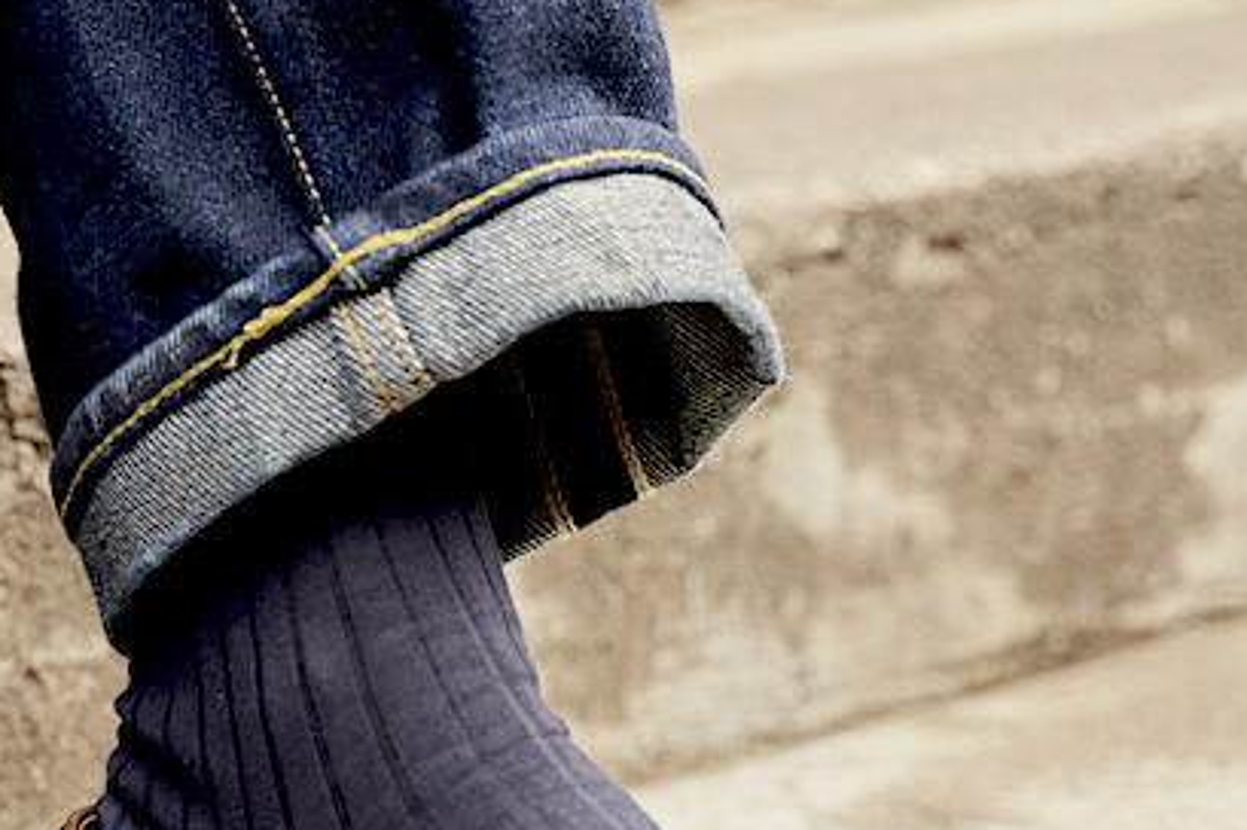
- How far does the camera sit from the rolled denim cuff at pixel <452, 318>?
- 93.4 cm.
